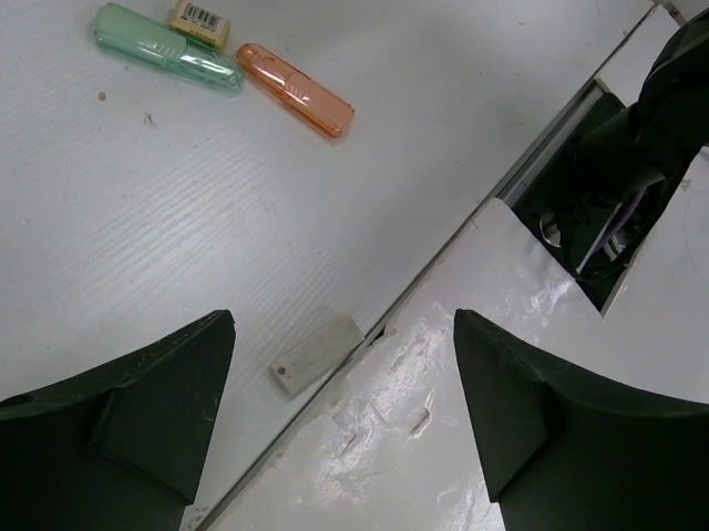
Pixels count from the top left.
Q: If this camera image were flipped horizontally once, which side of the green highlighter at x=122, y=30 would the orange highlighter at x=304, y=94 be on: left or right?
A: Left
Q: For someone facing the camera, would it be right to tell them the orange highlighter at x=304, y=94 is on their left compared to the green highlighter at x=122, y=30?
A: Yes
